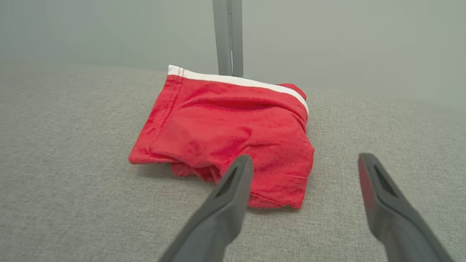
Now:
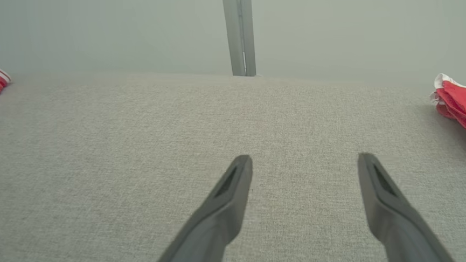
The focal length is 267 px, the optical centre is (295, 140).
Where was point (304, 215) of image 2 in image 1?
[273, 236]
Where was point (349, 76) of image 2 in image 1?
[337, 83]
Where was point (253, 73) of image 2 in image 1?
[240, 72]
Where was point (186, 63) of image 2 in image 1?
[171, 59]
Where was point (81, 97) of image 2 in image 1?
[49, 91]
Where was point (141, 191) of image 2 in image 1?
[99, 201]
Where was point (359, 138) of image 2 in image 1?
[338, 153]
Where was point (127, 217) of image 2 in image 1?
[80, 230]
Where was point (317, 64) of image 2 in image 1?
[305, 68]
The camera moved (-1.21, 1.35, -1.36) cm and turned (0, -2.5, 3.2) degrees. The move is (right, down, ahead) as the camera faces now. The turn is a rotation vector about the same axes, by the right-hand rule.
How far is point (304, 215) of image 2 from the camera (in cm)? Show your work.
In image 1: (273, 236)
Lens distortion: small
With the camera's turn undone = (273, 236) rotated by (0, 2.5, -3.2) degrees = (290, 237)
Parallax in y = 237 - 215 = 22 px
Pixels from centre = 237 - 140 = 97 px
Depth = (focal length · move down - pixels from centre · move ahead) / parallax = (267 · 1.35 - 97 · (-1.36)) / 22 = (360.45 - (-131.92)) / 22 = 492.37 / 22 = 22.4 cm
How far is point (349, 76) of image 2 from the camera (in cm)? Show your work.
In image 1: (337, 83)
Lens distortion: small
With the camera's turn undone = (337, 83) rotated by (0, 2.5, -3.2) degrees = (346, 80)
Parallax in y = 80 - 76 = 4 px, too small to triangulate
Depth ≈ 80.2 cm
